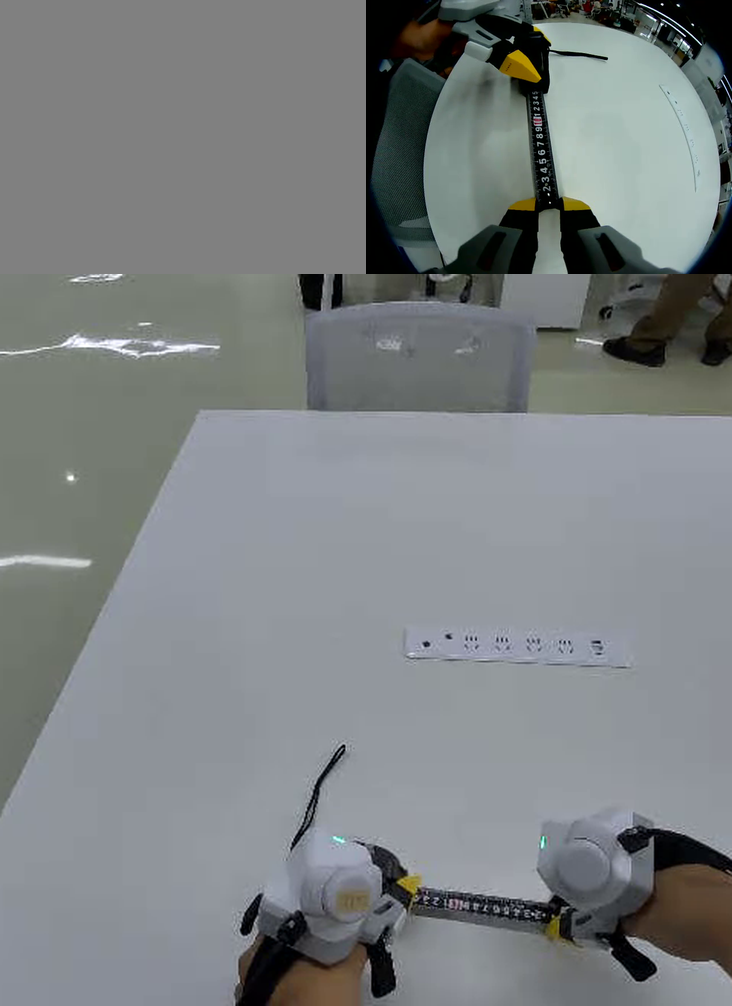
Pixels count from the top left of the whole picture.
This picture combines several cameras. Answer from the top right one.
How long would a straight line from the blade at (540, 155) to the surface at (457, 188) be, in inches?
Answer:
5.3 in
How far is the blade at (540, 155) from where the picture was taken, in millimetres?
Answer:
125 mm
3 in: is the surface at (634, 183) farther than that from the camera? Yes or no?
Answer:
Yes
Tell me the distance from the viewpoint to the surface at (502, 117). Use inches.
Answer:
6.3 in
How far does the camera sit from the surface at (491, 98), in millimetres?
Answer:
175 mm
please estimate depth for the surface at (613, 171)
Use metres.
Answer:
0.132 m
